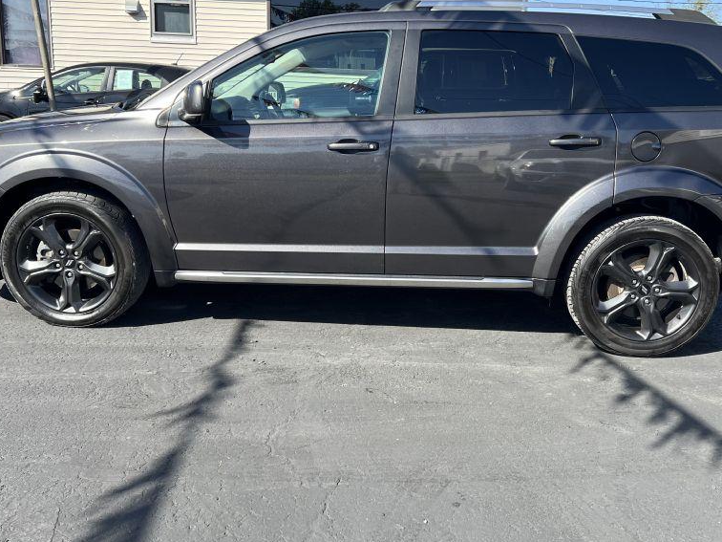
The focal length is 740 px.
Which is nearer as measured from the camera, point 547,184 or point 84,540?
point 84,540

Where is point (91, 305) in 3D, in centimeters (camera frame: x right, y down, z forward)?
(-170, 22, 471)

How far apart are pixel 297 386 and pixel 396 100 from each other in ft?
5.72

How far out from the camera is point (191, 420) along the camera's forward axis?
356 cm

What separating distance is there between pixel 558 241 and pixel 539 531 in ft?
6.50

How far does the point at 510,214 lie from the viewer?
4324 millimetres

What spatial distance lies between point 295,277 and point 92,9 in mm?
12929

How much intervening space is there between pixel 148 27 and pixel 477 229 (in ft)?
42.4

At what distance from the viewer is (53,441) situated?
336 cm

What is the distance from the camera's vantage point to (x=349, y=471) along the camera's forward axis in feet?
10.4

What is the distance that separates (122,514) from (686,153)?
3498 mm

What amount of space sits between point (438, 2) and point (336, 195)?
1.44m

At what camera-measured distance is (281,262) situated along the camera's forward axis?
14.7 ft

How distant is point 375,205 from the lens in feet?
14.3

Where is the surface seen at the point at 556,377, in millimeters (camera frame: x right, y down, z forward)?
(1097, 594, 4164)

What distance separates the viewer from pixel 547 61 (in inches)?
171

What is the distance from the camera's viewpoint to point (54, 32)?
15.2m

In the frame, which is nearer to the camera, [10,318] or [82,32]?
[10,318]

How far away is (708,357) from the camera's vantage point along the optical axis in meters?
4.51

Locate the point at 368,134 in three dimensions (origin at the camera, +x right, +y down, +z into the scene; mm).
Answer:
(43, -798, 4300)

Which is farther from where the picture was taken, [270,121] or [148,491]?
[270,121]

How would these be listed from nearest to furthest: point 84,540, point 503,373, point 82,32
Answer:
1. point 84,540
2. point 503,373
3. point 82,32

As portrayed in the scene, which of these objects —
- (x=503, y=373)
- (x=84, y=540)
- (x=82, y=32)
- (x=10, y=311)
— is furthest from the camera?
(x=82, y=32)
